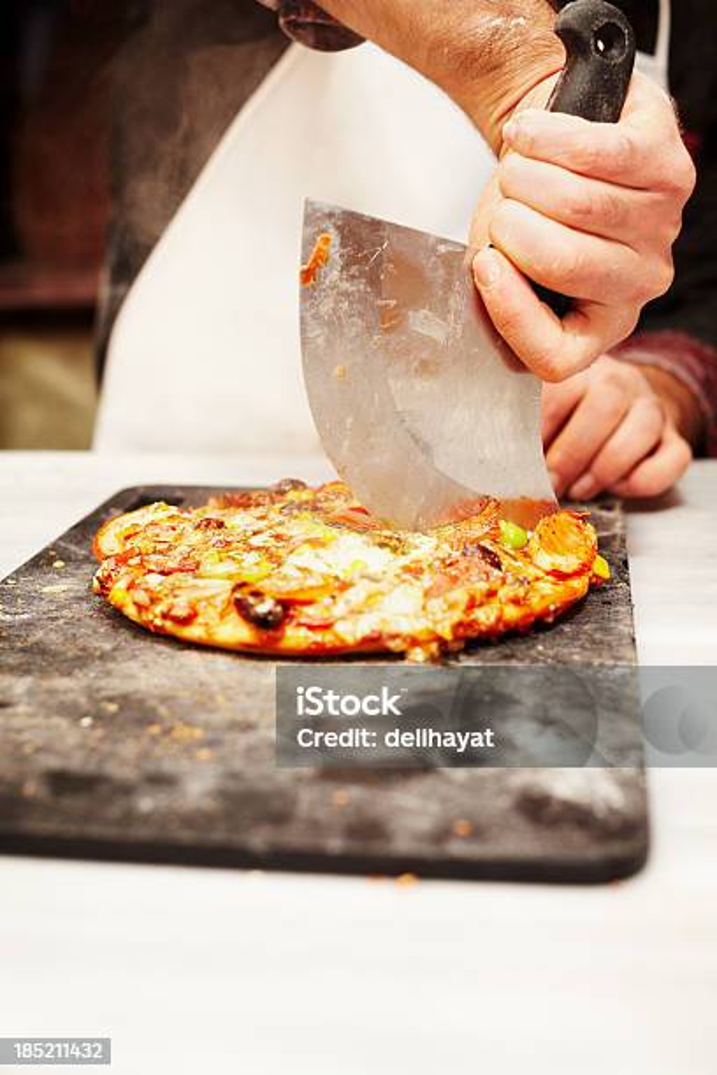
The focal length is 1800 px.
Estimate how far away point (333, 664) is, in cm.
57.5
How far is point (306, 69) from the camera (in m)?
0.93
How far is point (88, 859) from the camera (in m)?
0.49
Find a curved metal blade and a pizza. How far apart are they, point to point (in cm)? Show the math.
Curved metal blade: pixel (413, 375), depth ~ 62.8 cm
Pizza: pixel (336, 575), depth ~ 59.5 cm
Gap in the image plane ~ 7.4 cm
Depth gap = 62.8 - 59.5 = 3.3 cm
Straight-line distance = sqrt(gap in the image plane**2 + depth gap**2) = sqrt(7.4**2 + 3.3**2) = 8.1 cm
